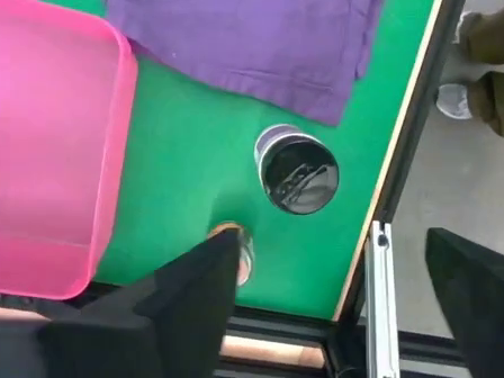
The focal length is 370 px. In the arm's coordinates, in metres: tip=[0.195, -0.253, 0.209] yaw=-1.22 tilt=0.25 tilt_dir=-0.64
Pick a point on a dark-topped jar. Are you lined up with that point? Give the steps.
Dark-topped jar: pixel (298, 174)
Going straight down, the gripper lands at: (285, 178)
Error right in the picture ≈ 0.007 m
Error up in the picture ≈ 0.003 m
Picture right, in the arm's axes = (cos(yaw), sin(yaw)) = (cos(-1.22), sin(-1.22)) = (0.344, -0.939)
Picture up, in the arm's axes = (-sin(yaw), cos(yaw)) = (0.939, 0.344)
Move = error right × picture right + error up × picture up = 0.007 × (0.344, -0.939) + 0.003 × (0.939, 0.344) = (0.005, -0.006) m
New position = tip + move = (0.195, -0.253) + (0.005, -0.006) = (0.200, -0.259) m
Length of the move = √(0.005² + (-0.006)²) = 0.008 m
Lined up (within 0.02 m)? 0.008 < 0.02, so yes
